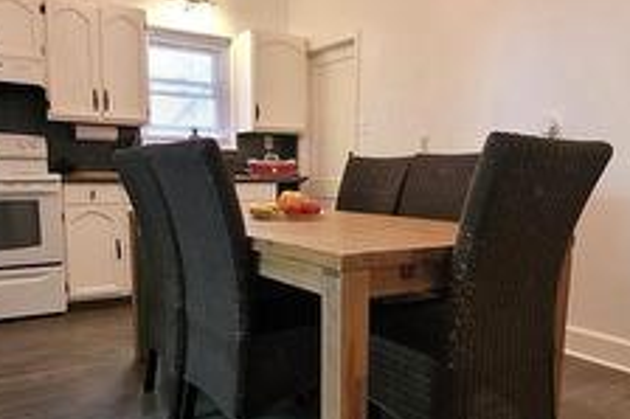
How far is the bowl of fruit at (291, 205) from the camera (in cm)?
220.9
